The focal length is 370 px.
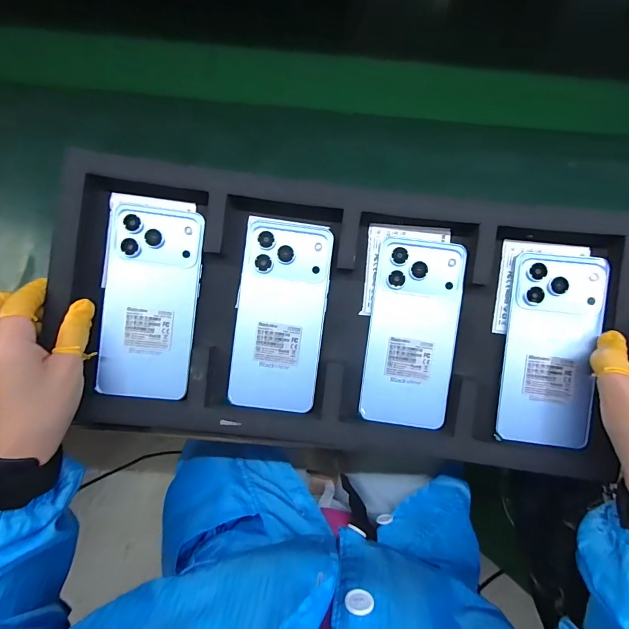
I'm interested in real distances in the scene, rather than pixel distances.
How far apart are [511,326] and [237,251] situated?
0.247 metres

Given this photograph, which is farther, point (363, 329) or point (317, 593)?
point (363, 329)

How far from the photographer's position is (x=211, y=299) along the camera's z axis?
33.4 centimetres

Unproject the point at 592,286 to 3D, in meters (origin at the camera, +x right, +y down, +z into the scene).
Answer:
(0.234, -0.024, 0.305)

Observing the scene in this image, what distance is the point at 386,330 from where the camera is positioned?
1.079 feet

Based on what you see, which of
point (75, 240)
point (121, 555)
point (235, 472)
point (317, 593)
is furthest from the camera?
point (121, 555)

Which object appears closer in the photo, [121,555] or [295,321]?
[295,321]

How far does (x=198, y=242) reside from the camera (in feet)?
1.084

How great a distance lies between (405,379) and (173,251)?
9.10 inches

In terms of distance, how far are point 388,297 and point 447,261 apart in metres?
0.060

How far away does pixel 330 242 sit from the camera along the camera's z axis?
33.0cm

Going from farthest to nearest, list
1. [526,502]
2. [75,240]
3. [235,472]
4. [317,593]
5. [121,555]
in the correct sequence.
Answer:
1. [121,555]
2. [526,502]
3. [235,472]
4. [75,240]
5. [317,593]

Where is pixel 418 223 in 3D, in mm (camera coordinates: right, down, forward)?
(92, -81, 328)

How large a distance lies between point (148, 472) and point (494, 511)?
803 mm

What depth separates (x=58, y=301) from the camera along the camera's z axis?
0.311 m

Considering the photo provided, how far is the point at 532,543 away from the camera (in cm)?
53.5

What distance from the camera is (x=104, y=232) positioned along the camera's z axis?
1.089 ft

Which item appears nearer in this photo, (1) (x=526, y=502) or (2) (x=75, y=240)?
(2) (x=75, y=240)

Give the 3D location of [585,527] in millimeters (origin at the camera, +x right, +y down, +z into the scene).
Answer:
(219, 172, 292)

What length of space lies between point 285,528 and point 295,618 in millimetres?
197

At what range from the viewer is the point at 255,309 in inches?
13.12

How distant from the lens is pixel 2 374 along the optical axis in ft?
0.875

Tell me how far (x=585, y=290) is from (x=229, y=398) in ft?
1.039
